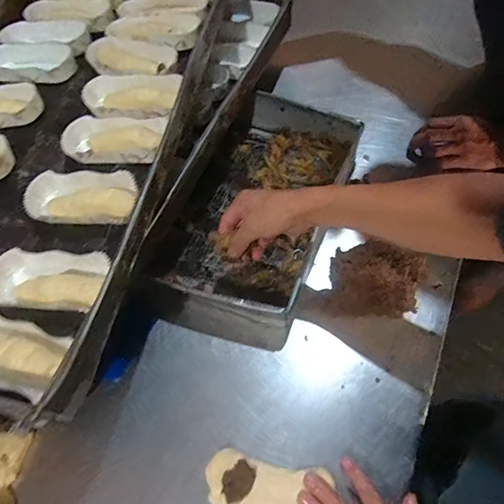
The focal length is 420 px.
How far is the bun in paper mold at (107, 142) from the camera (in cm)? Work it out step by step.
Edges: (60, 138), (160, 141)
Actual span ≈ 13.1 cm
Span in pixels = √((160 - 60)² + (141 - 138)²) = 100 px
Distance from the camera = focal length · actual span / span in pixels = 420 · 13.1 / 100 = 55.0 cm
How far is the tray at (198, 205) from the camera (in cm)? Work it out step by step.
Edges: (288, 101), (198, 332)
Actual span ≈ 38.3 cm
Span in pixels = √((288 - 198)² + (332 - 101)²) = 248 px
Distance from the camera = focal length · actual span / span in pixels = 420 · 38.3 / 248 = 64.9 cm
